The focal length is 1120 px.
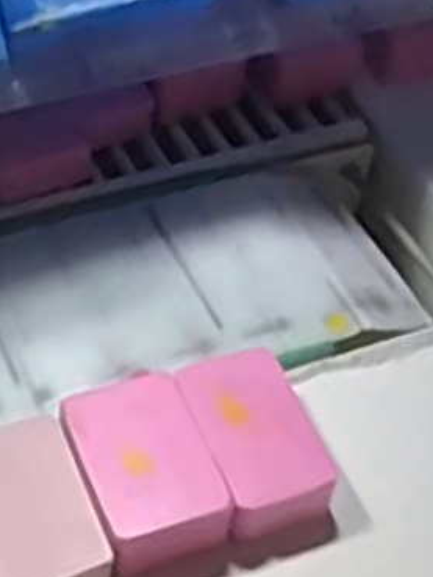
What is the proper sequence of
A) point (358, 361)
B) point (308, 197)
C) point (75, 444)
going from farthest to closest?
point (308, 197), point (358, 361), point (75, 444)

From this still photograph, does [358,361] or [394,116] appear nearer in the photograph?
[358,361]

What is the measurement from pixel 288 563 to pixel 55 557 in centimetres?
9.2

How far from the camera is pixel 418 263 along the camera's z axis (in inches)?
23.53

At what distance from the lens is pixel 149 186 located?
0.576 m

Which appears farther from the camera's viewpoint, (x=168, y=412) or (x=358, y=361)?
(x=358, y=361)

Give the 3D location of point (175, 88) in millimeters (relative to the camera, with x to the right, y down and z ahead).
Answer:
(-22, -111, 620)

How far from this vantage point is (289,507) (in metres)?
0.441

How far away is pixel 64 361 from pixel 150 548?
0.103 metres

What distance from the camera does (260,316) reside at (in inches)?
20.40

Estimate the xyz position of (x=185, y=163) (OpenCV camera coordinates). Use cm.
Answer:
(-1.7, -6.7, 59.5)

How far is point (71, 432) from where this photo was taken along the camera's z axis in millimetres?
439

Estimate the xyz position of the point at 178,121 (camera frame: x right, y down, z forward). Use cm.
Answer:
(-2.1, -9.2, 61.4)

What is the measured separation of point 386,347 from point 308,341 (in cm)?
3.7

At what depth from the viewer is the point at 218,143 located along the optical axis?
0.607m

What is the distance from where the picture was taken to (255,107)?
0.625m

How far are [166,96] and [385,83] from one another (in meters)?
0.127

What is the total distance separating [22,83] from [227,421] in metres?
0.160

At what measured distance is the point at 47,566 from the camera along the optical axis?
419mm

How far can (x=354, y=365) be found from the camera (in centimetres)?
51.5

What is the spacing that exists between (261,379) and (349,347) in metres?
0.071

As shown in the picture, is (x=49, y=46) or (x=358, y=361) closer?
(x=49, y=46)

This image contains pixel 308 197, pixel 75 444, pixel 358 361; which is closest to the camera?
pixel 75 444
